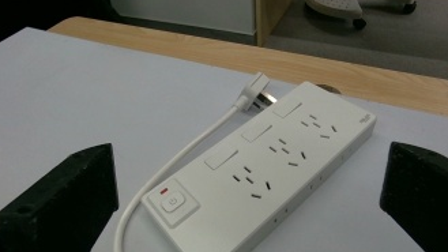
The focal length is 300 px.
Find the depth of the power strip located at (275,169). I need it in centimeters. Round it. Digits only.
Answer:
25
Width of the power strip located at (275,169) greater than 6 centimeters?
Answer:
yes
